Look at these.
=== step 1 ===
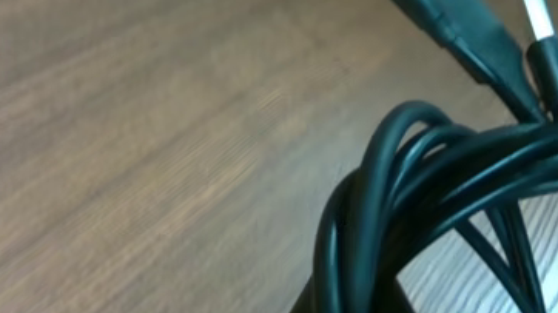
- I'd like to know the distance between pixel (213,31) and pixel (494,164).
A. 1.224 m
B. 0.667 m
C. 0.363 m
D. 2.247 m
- C
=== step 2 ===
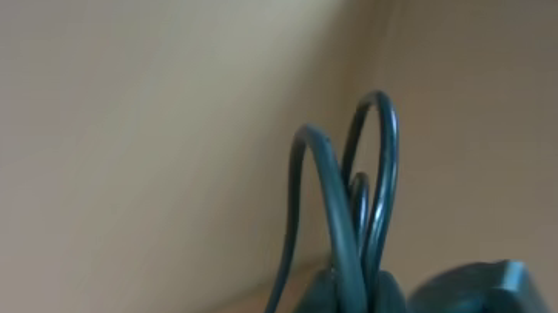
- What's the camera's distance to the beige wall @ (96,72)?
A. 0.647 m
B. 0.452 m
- A
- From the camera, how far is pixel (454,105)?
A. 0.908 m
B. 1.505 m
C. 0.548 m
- A
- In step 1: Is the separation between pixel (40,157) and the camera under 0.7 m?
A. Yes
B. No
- A
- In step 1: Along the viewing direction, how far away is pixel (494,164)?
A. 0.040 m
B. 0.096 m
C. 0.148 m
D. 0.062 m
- B
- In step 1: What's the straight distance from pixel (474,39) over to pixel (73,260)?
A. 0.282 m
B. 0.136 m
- A
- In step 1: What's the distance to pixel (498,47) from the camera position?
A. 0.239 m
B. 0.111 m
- B
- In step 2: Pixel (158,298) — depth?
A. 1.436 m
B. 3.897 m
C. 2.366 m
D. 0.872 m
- D
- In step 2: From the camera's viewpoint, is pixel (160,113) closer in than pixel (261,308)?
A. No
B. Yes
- B
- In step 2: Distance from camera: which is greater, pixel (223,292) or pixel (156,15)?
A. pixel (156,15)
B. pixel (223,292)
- B
